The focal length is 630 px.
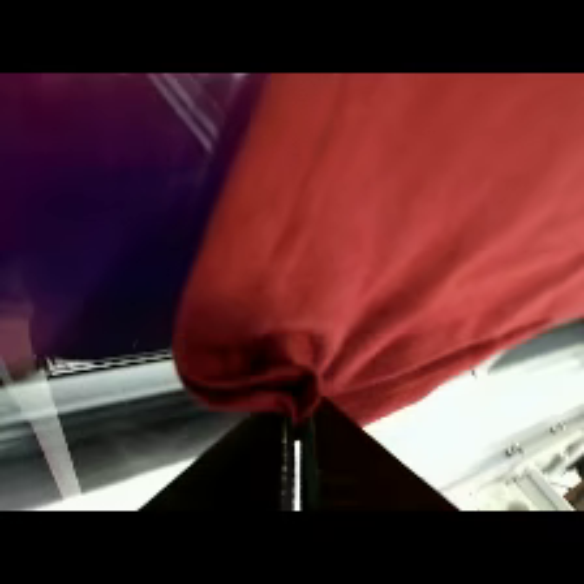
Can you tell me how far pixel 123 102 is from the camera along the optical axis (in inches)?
3.37

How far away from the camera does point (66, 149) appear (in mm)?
85

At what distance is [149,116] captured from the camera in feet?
0.29
